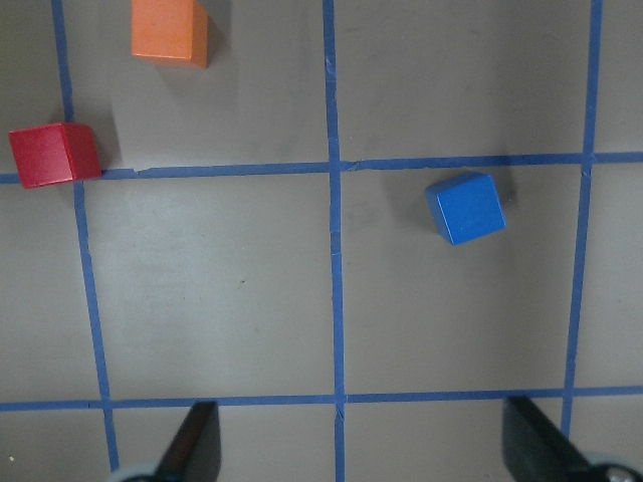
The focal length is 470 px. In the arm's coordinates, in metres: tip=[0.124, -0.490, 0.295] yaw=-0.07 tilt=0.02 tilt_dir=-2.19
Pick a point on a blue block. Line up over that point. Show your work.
Blue block: pixel (465, 206)
Spot straight below the gripper: (339, 260)
Gap right in the image ≈ 0.107 m
Gap up in the image ≈ 0.054 m
Image right, in the arm's axes = (cos(yaw), sin(yaw)) = (cos(-0.07), sin(-0.07)) = (0.998, -0.070)
Image up, in the arm's axes = (-sin(yaw), cos(yaw)) = (0.070, 0.998)
Move = gap right × image right + gap up × image up = 0.107 × (0.998, -0.070) + 0.054 × (0.070, 0.998) = (0.111, 0.046) m
Goal = tip + move = (0.124, -0.490) + (0.111, 0.046) = (0.235, -0.444) m
Distance to move = √(0.111² + 0.046²) = 0.120 m
Lined up before moving (within 0.02 m)? 0.120 ≥ 0.02, so no
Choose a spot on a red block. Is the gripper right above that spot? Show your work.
Red block: pixel (54, 153)
Spot straight below the gripper: (339, 260)
Gap right in the image ≈ -0.239 m
Gap up in the image ≈ 0.107 m
Image right, in the arm's axes = (cos(yaw), sin(yaw)) = (cos(-0.07), sin(-0.07)) = (0.998, -0.070)
Image up, in the arm's axes = (-sin(yaw), cos(yaw)) = (0.070, 0.998)
Move = gap right × image right + gap up × image up = -0.239 × (0.998, -0.070) + 0.107 × (0.070, 0.998) = (-0.231, 0.124) m
Goal = tip + move = (0.124, -0.490) + (-0.231, 0.124) = (-0.107, -0.366) m
Distance to move = √((-0.231)² + 0.124²) = 0.262 m
Lined up (within 0.02 m)? 0.262 ≥ 0.02, so no
